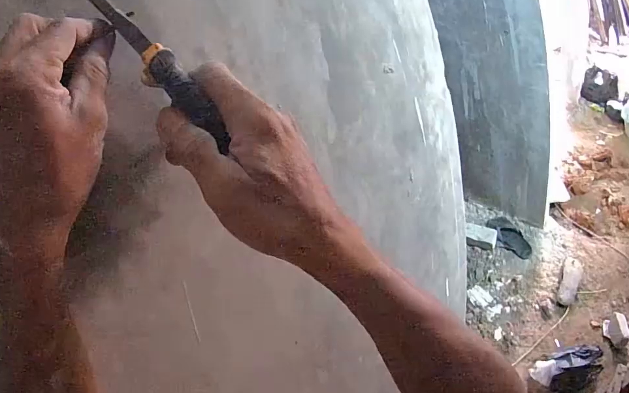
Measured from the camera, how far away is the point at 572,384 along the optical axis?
1236mm

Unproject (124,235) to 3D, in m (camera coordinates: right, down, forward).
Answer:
(-0.135, 0.026, 0.265)

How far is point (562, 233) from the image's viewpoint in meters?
1.767

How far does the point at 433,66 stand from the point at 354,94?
19.3 cm

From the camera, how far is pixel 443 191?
651 mm

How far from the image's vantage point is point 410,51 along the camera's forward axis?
0.495m

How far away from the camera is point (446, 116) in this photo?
23.95 inches

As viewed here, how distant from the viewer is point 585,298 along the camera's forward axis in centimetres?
150.2

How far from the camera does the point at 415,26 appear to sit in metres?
0.498

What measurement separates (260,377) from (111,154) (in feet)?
1.009

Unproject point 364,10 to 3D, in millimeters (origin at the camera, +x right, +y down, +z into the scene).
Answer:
(67, -208, 417)

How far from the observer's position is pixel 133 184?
26.5cm

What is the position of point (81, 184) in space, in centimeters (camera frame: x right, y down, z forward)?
(-11.5, -1.0, 17.8)

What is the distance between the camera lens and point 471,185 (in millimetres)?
2051
